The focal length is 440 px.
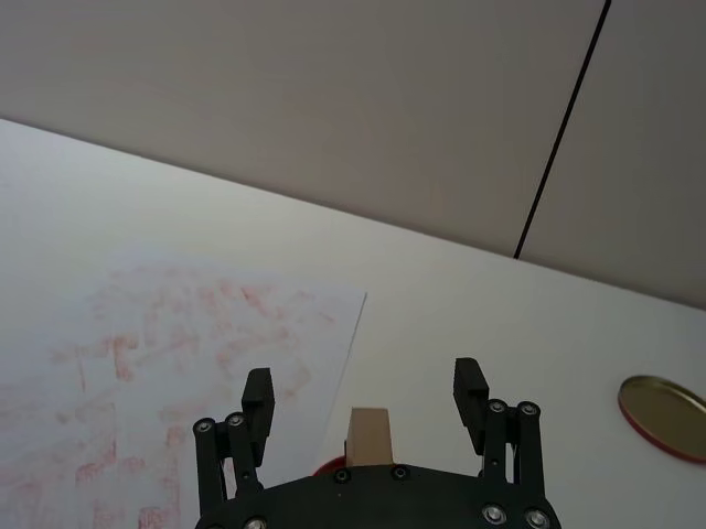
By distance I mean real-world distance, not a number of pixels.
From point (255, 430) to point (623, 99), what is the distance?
360 millimetres

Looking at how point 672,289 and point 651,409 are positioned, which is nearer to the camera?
point 651,409

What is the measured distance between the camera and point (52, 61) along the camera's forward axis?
0.511 meters

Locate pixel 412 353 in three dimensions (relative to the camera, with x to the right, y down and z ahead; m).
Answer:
(0.042, 0.062, 0.303)

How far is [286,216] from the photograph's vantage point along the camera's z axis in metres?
0.442

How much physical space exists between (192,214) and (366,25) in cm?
23.7

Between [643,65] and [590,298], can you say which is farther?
[590,298]

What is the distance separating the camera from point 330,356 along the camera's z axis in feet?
0.957

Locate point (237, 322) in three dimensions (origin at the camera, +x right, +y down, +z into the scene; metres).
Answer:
(-0.080, 0.041, 0.308)

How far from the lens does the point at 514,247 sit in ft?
1.399

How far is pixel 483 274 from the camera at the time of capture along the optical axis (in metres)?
0.395

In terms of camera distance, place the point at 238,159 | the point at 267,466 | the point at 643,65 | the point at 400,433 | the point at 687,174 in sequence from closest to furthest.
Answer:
the point at 267,466, the point at 400,433, the point at 643,65, the point at 687,174, the point at 238,159

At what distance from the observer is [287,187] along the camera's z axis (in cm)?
48.5

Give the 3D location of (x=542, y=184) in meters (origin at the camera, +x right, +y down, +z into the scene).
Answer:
(0.172, -0.072, 0.389)

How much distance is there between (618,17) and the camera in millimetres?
312

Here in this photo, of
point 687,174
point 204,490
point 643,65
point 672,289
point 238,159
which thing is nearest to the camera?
point 204,490

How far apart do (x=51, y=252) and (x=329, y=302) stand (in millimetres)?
231

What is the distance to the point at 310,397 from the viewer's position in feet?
0.860

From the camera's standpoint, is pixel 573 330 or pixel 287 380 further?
pixel 573 330

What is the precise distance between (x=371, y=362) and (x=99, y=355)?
17.1 centimetres

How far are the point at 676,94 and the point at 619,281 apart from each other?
0.167 m

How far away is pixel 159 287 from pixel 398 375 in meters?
0.191

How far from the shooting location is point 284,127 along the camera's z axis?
0.450 m
